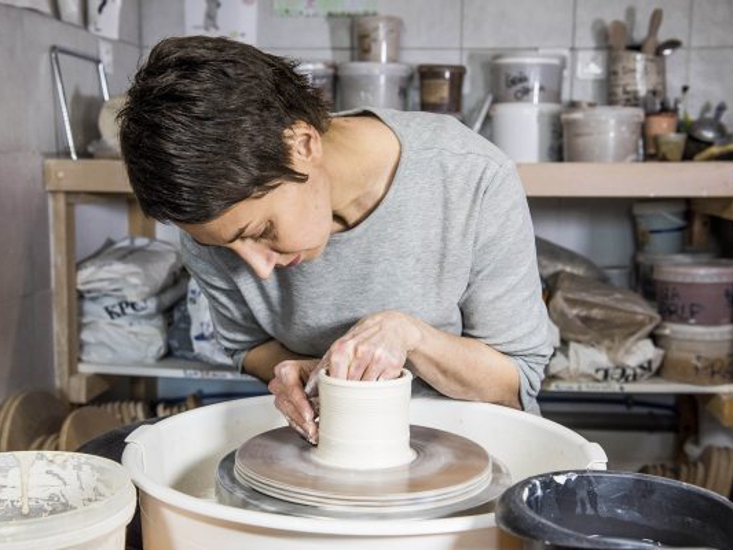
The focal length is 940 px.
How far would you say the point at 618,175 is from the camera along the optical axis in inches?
84.3

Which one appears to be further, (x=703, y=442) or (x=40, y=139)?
(x=703, y=442)

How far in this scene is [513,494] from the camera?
0.69 metres

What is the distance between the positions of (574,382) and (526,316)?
109cm

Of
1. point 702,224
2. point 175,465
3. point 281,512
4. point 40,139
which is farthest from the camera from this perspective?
point 702,224

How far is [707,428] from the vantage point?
2608mm

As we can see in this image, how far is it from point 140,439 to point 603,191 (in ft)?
4.81

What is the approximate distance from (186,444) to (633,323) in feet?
4.83

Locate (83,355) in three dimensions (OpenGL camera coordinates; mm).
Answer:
(-711, -202, -2344)

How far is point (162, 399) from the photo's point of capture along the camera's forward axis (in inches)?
113

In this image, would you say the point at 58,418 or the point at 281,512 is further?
the point at 58,418

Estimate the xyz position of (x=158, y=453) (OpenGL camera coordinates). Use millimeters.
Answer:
(-229, -197, -1032)

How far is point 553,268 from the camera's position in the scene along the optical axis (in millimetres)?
2479

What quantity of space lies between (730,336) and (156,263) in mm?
1433

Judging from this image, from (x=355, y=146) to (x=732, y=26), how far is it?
1.82m

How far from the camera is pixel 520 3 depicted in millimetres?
2650

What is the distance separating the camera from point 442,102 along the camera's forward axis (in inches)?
96.3

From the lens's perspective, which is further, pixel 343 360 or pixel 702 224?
pixel 702 224

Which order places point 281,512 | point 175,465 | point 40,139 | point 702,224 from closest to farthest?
point 281,512 → point 175,465 → point 40,139 → point 702,224

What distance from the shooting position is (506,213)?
1.22 metres

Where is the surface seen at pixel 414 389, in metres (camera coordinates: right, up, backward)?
(0.07, -0.16, -1.34)

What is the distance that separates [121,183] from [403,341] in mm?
1309

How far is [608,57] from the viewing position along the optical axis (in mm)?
2621
